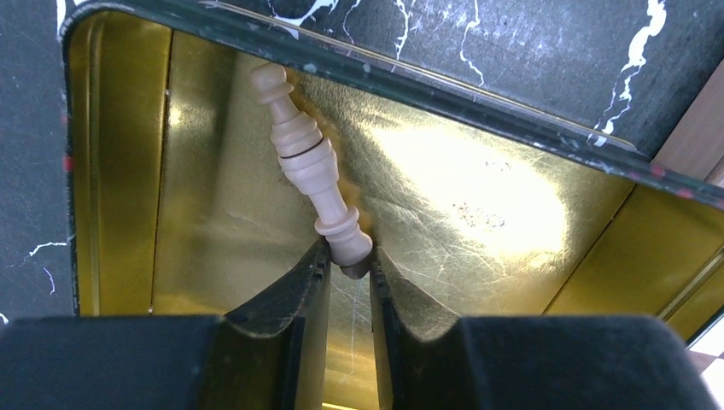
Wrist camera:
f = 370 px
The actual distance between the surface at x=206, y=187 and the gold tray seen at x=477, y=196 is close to 10 cm.
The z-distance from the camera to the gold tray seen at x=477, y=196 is 14 cm.
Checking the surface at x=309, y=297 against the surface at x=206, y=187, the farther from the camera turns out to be the surface at x=206, y=187.
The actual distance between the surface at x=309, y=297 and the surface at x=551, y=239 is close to 11 cm.
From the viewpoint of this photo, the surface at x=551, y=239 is 15 cm away.
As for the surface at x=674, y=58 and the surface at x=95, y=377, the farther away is the surface at x=674, y=58.
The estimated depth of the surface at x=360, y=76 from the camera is 7 cm.
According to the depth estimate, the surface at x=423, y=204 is 14 cm from the camera.
